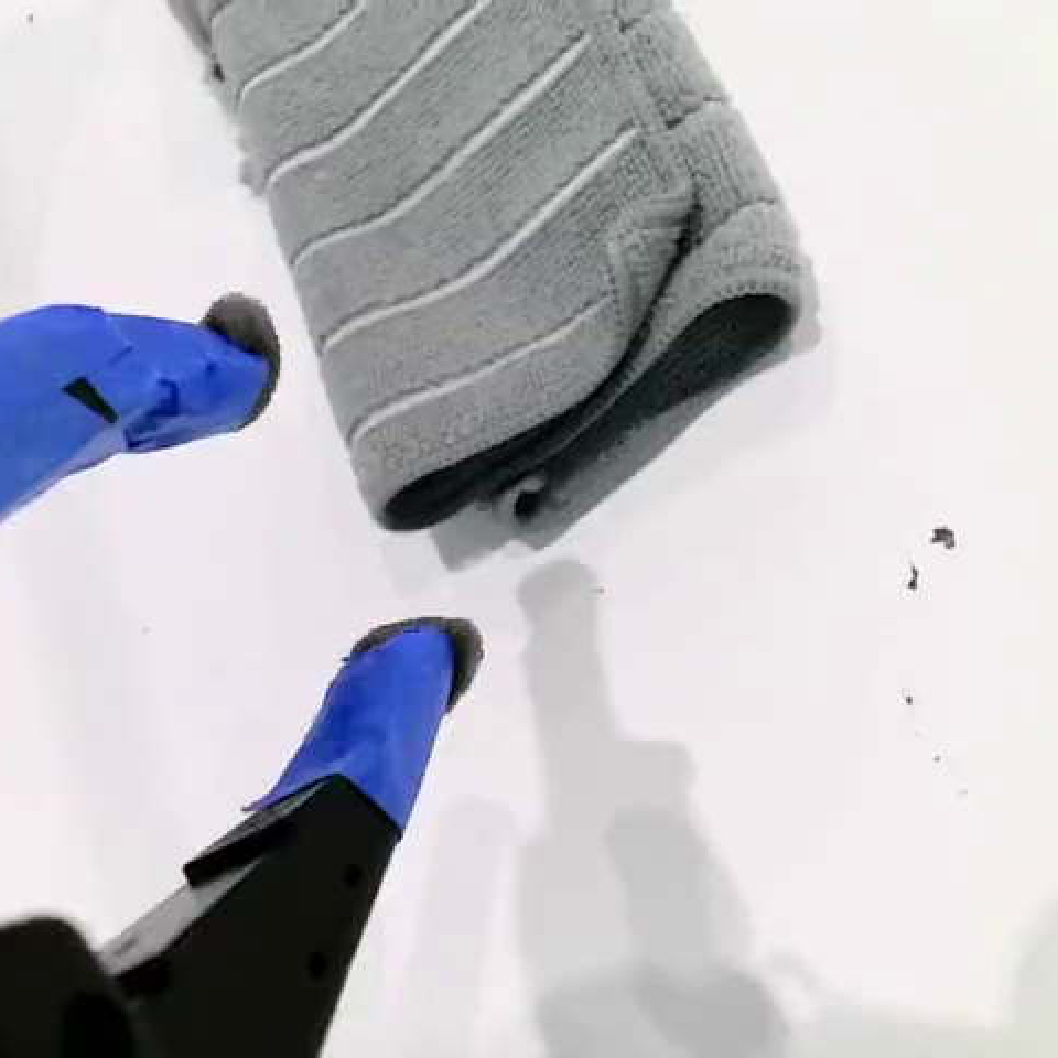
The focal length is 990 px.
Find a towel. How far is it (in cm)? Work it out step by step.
Location: (486, 221)
Opposite edges: (297, 295), (743, 121)
Apparent size = √((743 - 297)² + (295 - 121)²) = 479 px
Actual size ≈ 9.4 cm
Depth = focal length × actual size / apparent size = 990 × 9.4 / 479 = 19.4 cm
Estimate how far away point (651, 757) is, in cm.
19.3
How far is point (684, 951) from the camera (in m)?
0.186
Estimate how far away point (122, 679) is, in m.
0.263
